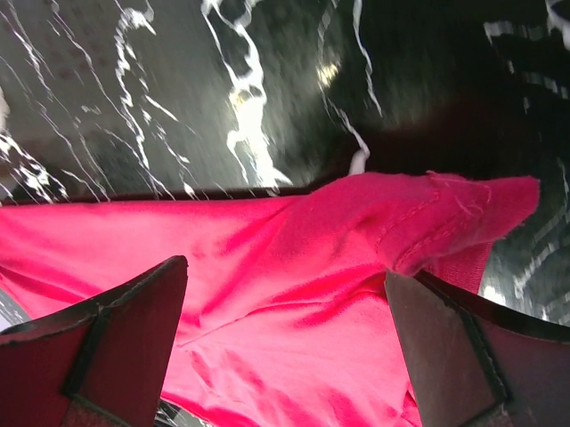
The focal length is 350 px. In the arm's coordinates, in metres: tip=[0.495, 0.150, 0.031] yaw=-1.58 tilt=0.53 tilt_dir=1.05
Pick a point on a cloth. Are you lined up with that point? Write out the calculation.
Cloth: pixel (286, 342)
Going straight down, the gripper lands at: (290, 254)
Gap right in the picture ~ -0.007 m
Gap up in the picture ~ -0.080 m
Picture right, in the arm's axes = (cos(yaw), sin(yaw)) = (cos(-1.58), sin(-1.58)) = (-0.009, -1.000)
Picture up, in the arm's axes = (-sin(yaw), cos(yaw)) = (1.000, -0.009)
Move = gap right * picture right + gap up * picture up = -0.007 * (-0.009, -1.000) + (-0.080) * (1.000, -0.009) = (-0.080, 0.008) m
New position = tip + move = (0.495, 0.150) + (-0.080, 0.008) = (0.415, 0.158) m
Distance to move = sqrt((-0.080)**2 + 0.008**2) = 0.080 m
Lined up (within 0.02 m)? 0.080 >= 0.02, so no
